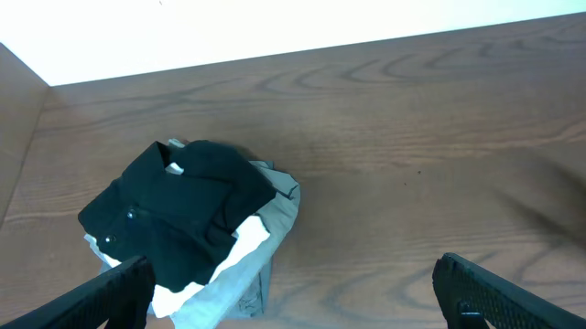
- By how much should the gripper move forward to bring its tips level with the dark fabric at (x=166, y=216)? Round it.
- 26 centimeters
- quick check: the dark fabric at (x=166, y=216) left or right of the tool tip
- Left
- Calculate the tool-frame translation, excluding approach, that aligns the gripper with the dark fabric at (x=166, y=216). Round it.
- Left 17 centimeters, then down 17 centimeters
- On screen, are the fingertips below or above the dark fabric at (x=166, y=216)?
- Below
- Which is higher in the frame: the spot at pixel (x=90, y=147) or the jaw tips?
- The spot at pixel (x=90, y=147)
